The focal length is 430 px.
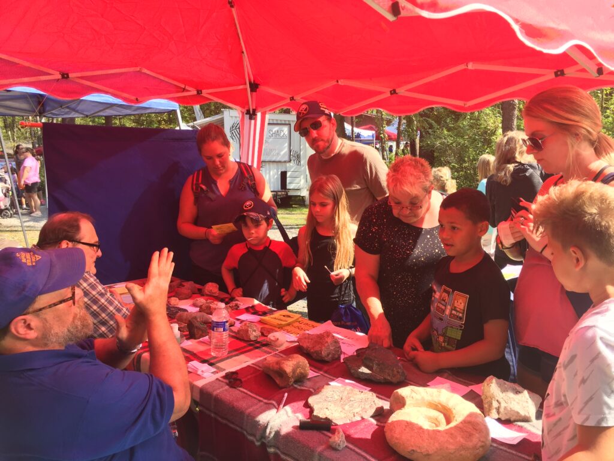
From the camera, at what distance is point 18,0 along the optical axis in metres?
3.13

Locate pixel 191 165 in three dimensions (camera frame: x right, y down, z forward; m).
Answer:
(-1.27, -0.72, 4.71)

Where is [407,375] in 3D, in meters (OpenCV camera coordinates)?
(0.49, 0.70, 2.08)

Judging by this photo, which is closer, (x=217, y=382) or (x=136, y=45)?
(x=217, y=382)

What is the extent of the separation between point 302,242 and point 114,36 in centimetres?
257

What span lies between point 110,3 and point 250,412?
3.30 metres

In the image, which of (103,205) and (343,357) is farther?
(103,205)

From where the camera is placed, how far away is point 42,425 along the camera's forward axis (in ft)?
4.07

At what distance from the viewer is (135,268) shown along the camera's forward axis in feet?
14.9

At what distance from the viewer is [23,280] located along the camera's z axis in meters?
1.29

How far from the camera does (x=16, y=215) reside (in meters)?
15.2

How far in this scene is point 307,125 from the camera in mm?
3680

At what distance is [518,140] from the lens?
4.64 meters

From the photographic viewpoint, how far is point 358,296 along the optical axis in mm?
3117

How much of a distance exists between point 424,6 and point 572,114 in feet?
3.00

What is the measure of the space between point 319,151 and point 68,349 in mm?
2842

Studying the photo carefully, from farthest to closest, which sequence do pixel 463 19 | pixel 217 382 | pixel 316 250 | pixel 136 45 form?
pixel 136 45 > pixel 316 250 > pixel 463 19 > pixel 217 382

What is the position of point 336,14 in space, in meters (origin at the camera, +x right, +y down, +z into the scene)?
(0.20, -1.43, 2.83)

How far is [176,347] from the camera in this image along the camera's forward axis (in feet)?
5.26

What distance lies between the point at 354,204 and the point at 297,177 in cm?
1414

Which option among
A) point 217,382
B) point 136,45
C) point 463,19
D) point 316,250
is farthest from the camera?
point 136,45

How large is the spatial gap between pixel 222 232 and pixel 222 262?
419 millimetres

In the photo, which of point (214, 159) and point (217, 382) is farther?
point (214, 159)
